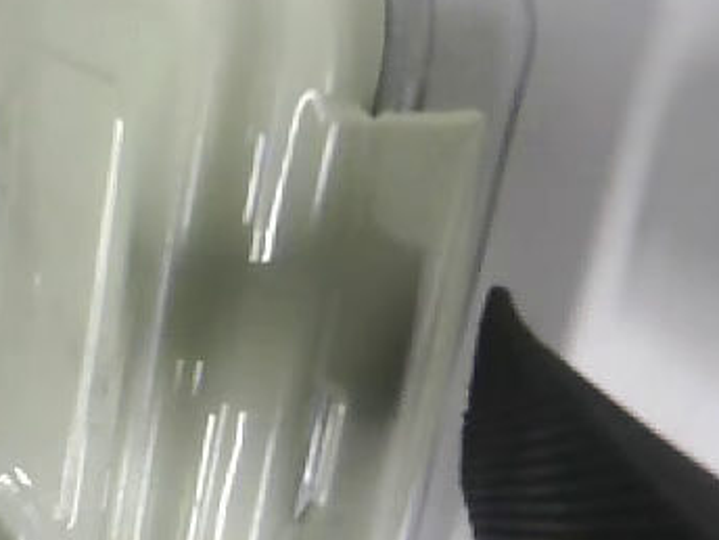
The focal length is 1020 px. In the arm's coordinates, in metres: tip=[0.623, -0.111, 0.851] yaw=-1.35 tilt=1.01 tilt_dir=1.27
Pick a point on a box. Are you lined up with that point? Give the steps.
Box: at (191, 348)
Where the gripper would land if lowered vertically: (237, 394)
Gap right in the picture ≈ -0.007 m
Gap up in the picture ≈ 0.005 m
Picture right, in the arm's axes = (cos(yaw), sin(yaw)) = (cos(-1.35), sin(-1.35)) = (0.219, -0.976)
Picture up, in the arm's axes = (-sin(yaw), cos(yaw)) = (0.976, 0.219)
Move = gap right * picture right + gap up * picture up = -0.007 * (0.219, -0.976) + 0.005 * (0.976, 0.219) = (0.003, 0.008) m
New position = tip + move = (0.623, -0.111) + (0.003, 0.008) = (0.626, -0.103) m
Distance to move = sqrt(0.003^2 + 0.008^2) = 0.009 m
Lined up (within 0.02 m)? 0.009 < 0.02, so yes
